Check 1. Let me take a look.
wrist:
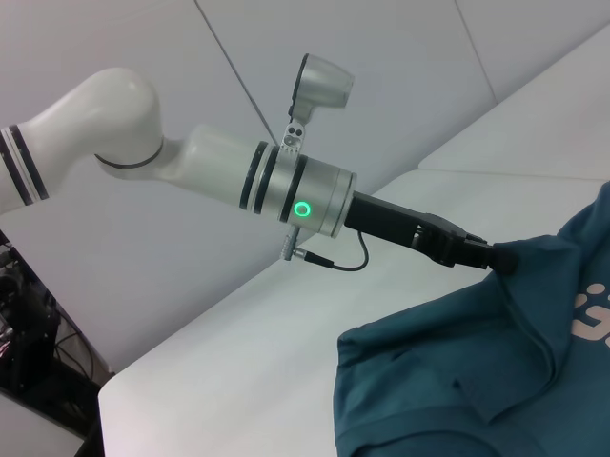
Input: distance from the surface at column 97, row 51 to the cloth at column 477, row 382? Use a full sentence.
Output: A straight line from the surface at column 97, row 51 to the cloth at column 477, row 382 would be 0.620 metres long.
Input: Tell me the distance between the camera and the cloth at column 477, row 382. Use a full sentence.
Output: The range from the camera to the cloth at column 477, row 382 is 0.438 metres.
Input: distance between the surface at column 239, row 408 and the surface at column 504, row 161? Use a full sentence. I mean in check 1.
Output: Between the surface at column 239, row 408 and the surface at column 504, row 161, the distance is 0.475 metres.
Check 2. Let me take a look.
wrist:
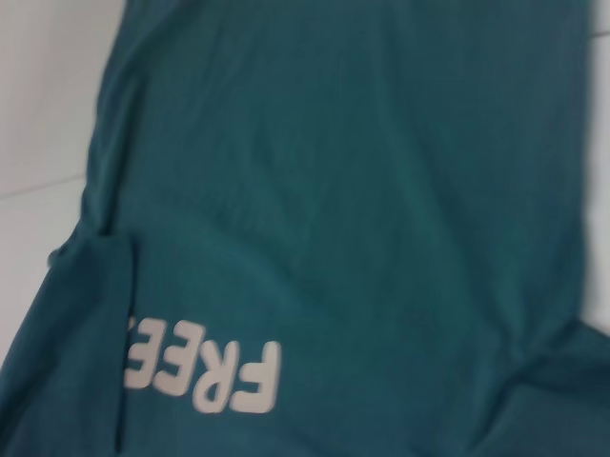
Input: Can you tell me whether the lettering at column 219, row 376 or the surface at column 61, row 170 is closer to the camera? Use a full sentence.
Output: Of the surface at column 61, row 170 and the lettering at column 219, row 376, the one nearer the lens is the lettering at column 219, row 376.
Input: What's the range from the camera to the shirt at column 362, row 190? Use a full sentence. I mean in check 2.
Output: The shirt at column 362, row 190 is at a depth of 0.396 metres.
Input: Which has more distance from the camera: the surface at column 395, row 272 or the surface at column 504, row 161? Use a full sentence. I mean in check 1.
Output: Of the surface at column 504, row 161 and the surface at column 395, row 272, the more remote from the camera is the surface at column 504, row 161.
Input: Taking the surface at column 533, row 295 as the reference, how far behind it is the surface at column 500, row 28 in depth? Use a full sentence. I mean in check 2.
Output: The surface at column 500, row 28 is more remote from the camera than the surface at column 533, row 295 by 0.081 metres.
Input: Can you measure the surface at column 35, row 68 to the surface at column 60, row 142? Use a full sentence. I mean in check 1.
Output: The actual distance between the surface at column 35, row 68 and the surface at column 60, row 142 is close to 0.382 metres.
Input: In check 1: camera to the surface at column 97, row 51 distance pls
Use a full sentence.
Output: The range from the camera to the surface at column 97, row 51 is 0.758 metres.
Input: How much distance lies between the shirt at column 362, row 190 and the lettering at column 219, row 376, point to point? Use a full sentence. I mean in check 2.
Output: As the crow flies, the shirt at column 362, row 190 to the lettering at column 219, row 376 is 0.163 metres.
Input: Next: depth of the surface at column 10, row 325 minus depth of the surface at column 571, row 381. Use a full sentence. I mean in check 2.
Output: Relative to the camera, the surface at column 10, row 325 is deeper than the surface at column 571, row 381 by 0.291 metres.
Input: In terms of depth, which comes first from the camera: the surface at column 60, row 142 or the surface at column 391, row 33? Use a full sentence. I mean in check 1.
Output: Looking at the surface at column 60, row 142 and the surface at column 391, row 33, the camera sits closer to the surface at column 60, row 142.
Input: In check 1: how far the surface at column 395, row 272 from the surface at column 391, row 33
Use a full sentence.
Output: The segment joining the surface at column 395, row 272 and the surface at column 391, row 33 has a length of 0.442 metres.
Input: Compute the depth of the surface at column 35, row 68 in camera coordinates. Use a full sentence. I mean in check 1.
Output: The depth at the surface at column 35, row 68 is 0.733 metres.
